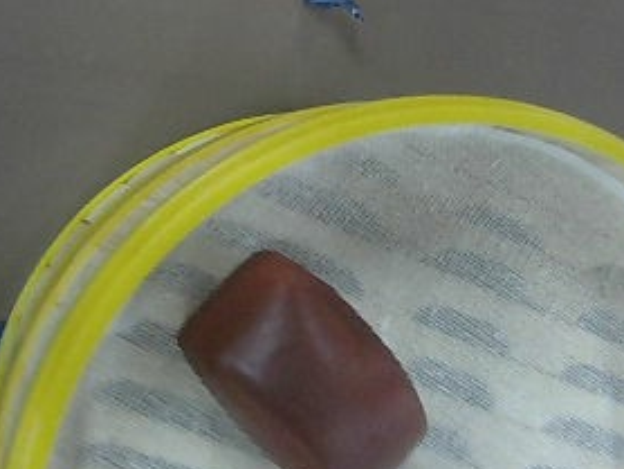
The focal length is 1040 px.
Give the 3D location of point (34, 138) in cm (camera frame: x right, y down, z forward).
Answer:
(-9.2, -3.2, 34.3)

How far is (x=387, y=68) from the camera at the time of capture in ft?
1.251

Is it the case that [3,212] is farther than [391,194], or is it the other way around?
[3,212]

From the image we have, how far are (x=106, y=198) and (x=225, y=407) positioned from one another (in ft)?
0.346

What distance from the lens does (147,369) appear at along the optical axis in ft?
0.918

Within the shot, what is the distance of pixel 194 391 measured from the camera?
0.933ft

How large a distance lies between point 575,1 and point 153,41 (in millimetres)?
167

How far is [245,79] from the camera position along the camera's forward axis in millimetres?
364

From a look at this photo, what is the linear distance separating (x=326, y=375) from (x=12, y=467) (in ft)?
0.268

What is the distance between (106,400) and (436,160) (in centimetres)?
11.0

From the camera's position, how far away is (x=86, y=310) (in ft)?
0.853

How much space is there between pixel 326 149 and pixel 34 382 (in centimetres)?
9.6

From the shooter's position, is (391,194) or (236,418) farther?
(391,194)

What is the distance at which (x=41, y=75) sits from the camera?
1.125 feet

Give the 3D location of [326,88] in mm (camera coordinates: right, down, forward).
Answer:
(5, -53, 374)

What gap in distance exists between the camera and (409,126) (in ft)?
0.906

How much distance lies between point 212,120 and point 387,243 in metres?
0.098

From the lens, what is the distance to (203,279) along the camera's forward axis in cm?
27.8

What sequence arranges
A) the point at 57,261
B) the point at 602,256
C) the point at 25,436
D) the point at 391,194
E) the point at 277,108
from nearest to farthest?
the point at 25,436 → the point at 391,194 → the point at 602,256 → the point at 57,261 → the point at 277,108

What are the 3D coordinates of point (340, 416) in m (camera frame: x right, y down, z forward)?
(0.007, 0.045, 0.259)

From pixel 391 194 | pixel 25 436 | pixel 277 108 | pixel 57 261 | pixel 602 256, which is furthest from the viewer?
pixel 277 108

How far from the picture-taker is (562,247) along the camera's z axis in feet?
1.001
